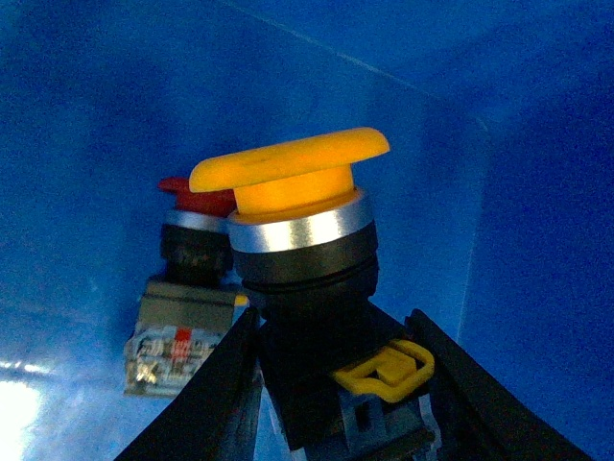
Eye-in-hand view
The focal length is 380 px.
The red button @ (187, 254) appears at a camera distance of 5.7 inches.
The yellow button @ (293, 192) appears at a camera distance of 3.0 inches.
The spot at (367, 350) appears at a camera distance of 3.1 inches.
